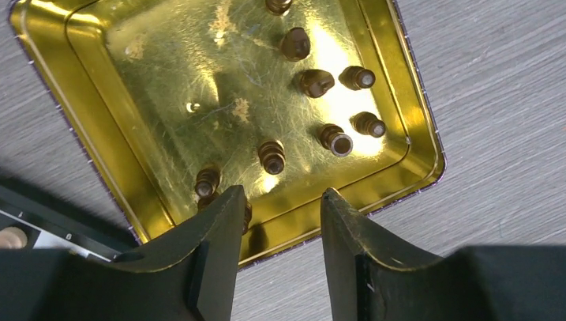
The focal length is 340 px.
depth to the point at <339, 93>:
22.1 centimeters
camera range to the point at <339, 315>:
9.9 centimeters
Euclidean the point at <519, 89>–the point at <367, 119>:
11.5 centimeters
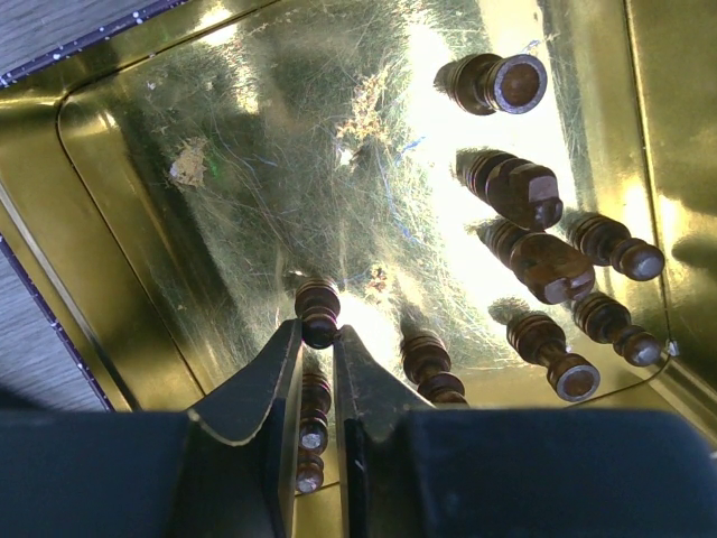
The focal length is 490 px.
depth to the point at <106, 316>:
12.8 centimeters
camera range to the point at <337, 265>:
16.5 centimeters
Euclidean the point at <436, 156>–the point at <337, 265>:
4.7 centimeters
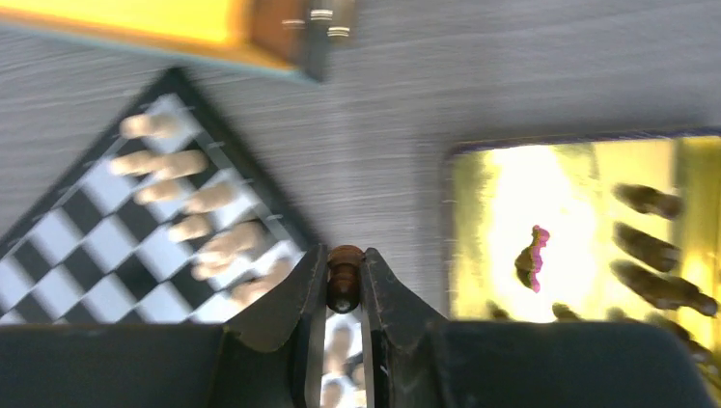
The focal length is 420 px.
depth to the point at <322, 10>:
22.6 centimeters
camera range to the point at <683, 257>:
26.9 centimeters
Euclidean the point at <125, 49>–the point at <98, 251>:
15.0 centimeters
